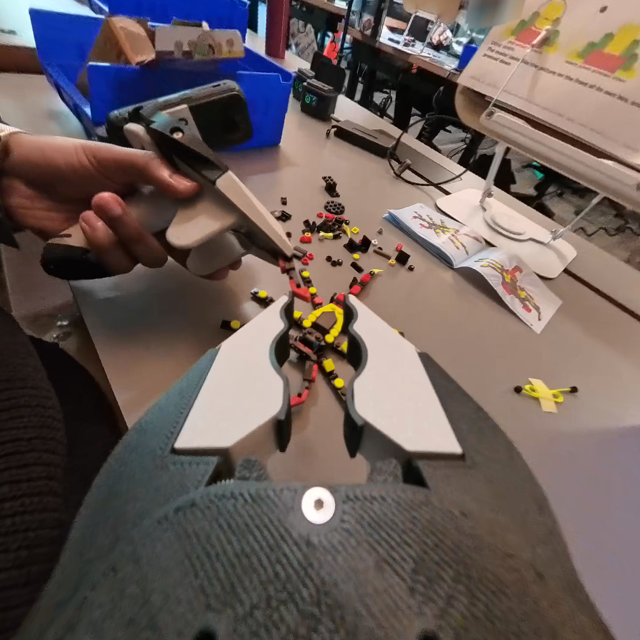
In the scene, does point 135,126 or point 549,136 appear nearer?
point 135,126

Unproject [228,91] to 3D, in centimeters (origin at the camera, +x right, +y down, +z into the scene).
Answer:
(-7.7, -19.2, 22.5)

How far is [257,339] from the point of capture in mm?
98

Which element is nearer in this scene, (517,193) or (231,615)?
(231,615)

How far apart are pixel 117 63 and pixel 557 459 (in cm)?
61.0

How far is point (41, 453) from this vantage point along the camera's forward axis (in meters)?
0.136

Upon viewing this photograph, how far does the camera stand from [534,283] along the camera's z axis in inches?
14.85

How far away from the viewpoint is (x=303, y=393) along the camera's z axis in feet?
0.656

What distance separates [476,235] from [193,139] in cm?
40.9

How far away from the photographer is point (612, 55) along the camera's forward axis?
29.2 cm

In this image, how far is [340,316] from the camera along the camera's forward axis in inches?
9.91

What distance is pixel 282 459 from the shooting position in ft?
0.614

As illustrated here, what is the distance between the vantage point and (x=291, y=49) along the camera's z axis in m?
2.745

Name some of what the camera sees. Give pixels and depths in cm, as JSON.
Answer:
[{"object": "dark knit sleeve", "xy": [27, 433], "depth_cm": 13.7}, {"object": "silver screw", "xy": [318, 505], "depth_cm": 5.2}, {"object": "spider-like brick model", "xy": [322, 325], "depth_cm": 23.7}]

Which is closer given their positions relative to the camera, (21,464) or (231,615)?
(231,615)

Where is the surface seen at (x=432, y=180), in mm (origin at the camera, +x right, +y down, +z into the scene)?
(229, -284, 547)

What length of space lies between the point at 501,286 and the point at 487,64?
0.296 metres

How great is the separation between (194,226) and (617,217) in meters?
4.123
